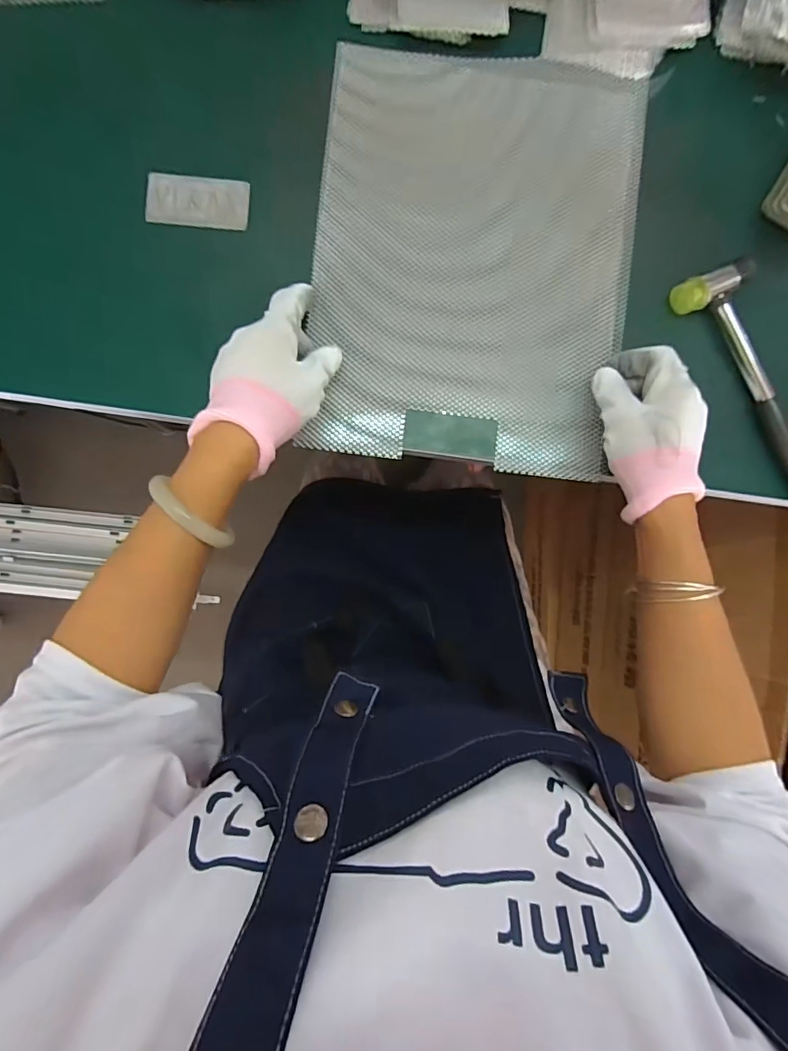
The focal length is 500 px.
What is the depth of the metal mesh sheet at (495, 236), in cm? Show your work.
Edge pixels: (495, 58), (449, 454)
Real size ≈ 32.0 cm
Apparent size = sqrt((495 - 449)^2 + (454 - 58)^2) = 399 px
Distance = focal length * real size / apparent size = 500 * 32.0 / 399 = 40.1 cm
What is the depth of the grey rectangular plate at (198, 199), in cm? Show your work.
Edge pixels: (145, 197), (249, 207)
Real size ≈ 8.3 cm
Apparent size = sqrt((249 - 145)^2 + (207 - 197)^2) = 104 px
Distance = focal length * real size / apparent size = 500 * 8.3 / 104 = 39.9 cm
